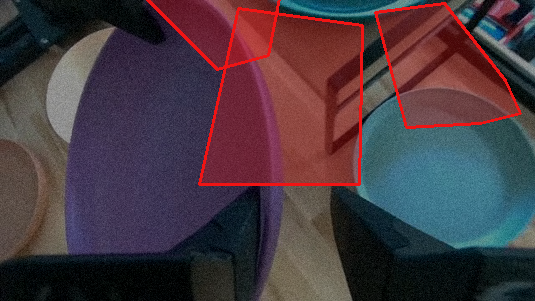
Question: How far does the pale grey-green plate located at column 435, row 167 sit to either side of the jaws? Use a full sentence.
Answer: Relative to the jaws, the side-to-side position of the pale grey-green plate located at column 435, row 167 is 17.5 centimetres to the right.

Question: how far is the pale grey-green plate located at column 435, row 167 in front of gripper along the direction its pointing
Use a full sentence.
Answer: The approach-axis offset between the TCP and the pale grey-green plate located at column 435, row 167 is 18.7 centimetres.

